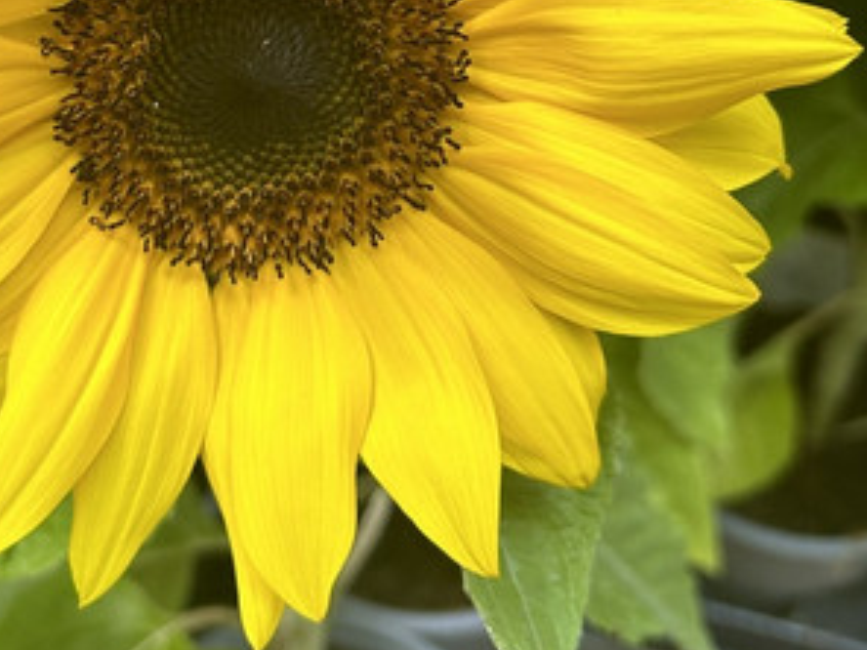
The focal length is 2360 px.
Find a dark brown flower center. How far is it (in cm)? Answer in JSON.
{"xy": [259, 80], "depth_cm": 33.8}
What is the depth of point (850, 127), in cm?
43.9
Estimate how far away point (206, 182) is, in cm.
33.7
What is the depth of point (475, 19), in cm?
31.2
